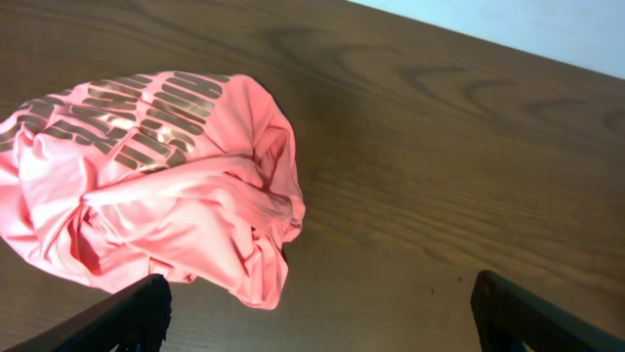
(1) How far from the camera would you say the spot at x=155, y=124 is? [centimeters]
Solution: approx. 33 cm
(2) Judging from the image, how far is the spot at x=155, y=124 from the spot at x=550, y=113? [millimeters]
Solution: approx. 543 mm
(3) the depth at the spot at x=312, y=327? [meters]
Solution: approx. 0.33 m
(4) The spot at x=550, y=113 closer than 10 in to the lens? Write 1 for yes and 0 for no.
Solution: 0
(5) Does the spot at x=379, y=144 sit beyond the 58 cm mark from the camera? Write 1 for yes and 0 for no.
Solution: 0
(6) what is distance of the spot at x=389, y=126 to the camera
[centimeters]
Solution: approx. 42 cm
